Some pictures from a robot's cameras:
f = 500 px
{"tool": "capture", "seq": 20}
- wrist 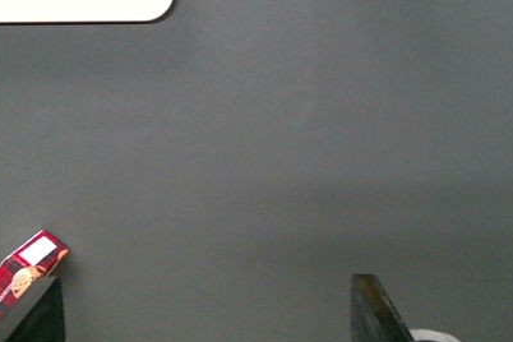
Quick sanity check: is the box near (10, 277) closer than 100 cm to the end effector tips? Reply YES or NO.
YES
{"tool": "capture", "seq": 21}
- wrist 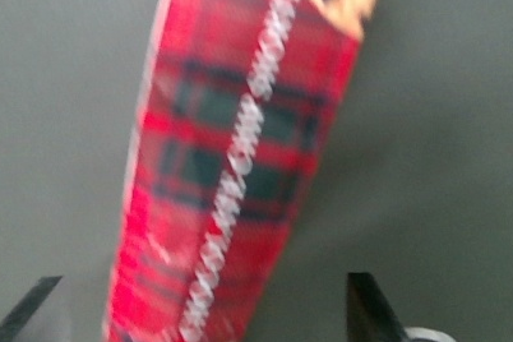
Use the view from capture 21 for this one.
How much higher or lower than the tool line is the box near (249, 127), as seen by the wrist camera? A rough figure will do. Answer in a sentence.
Offset is 6 cm up.
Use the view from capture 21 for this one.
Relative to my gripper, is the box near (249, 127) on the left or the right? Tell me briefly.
Going by the photo, right.
